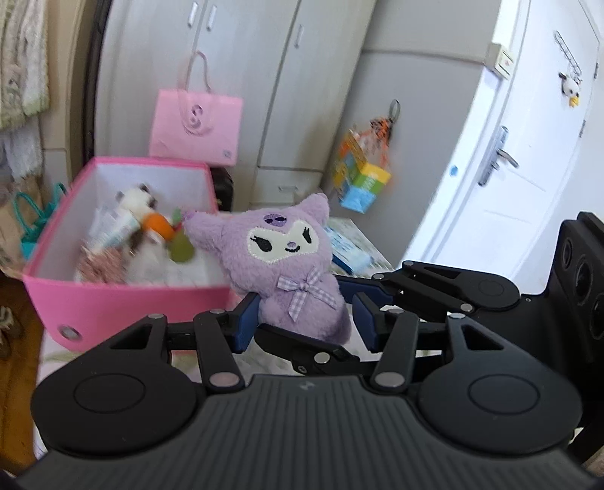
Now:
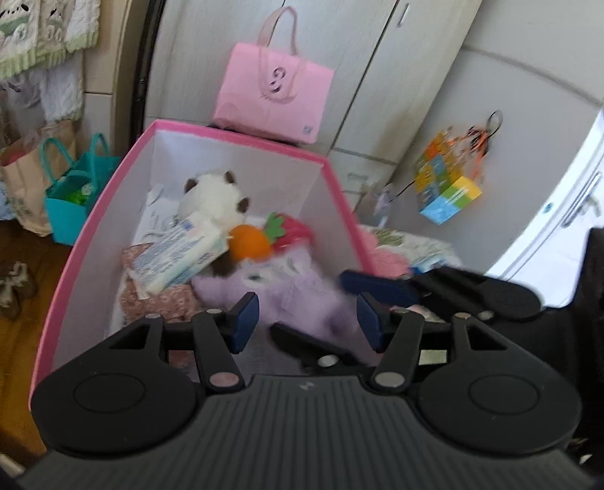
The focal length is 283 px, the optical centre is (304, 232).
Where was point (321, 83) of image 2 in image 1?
[234, 112]
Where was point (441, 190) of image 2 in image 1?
[353, 181]
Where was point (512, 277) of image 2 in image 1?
[442, 247]
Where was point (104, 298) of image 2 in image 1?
[68, 260]
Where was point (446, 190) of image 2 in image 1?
[357, 179]
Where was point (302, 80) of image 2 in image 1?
[217, 113]
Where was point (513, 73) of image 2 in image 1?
[406, 62]
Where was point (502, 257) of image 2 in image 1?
[421, 227]
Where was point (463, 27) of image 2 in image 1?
[359, 33]
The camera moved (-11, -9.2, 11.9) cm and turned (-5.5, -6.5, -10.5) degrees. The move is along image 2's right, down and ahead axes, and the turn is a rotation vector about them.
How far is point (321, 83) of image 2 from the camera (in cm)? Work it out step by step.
In image 1: (234, 112)
Lens distortion: too large to triangulate
Depth by eye: about 76.3 cm
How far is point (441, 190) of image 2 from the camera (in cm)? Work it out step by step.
In image 1: (353, 181)
Lens distortion: too large to triangulate
Depth by eye: about 78.7 cm
